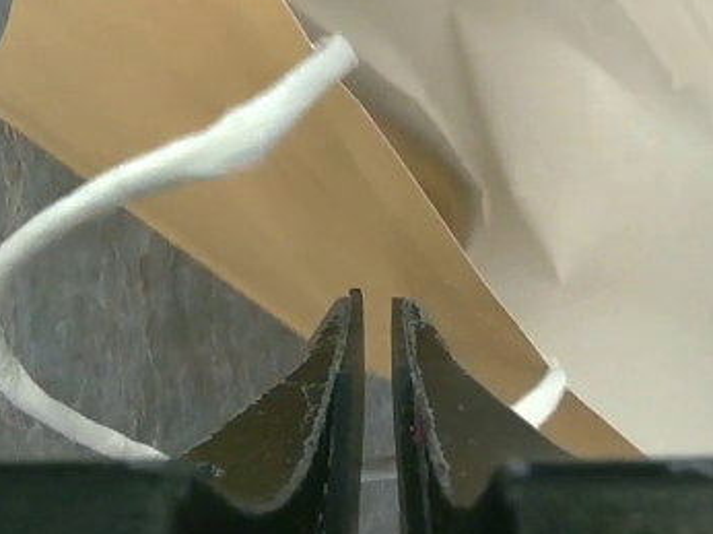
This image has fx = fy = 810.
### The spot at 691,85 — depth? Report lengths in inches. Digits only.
9.2

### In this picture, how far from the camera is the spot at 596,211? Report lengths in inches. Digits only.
10.4

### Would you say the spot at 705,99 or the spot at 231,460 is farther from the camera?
spot at 705,99

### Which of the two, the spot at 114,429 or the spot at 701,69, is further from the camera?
spot at 114,429

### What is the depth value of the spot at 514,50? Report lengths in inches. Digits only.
10.5

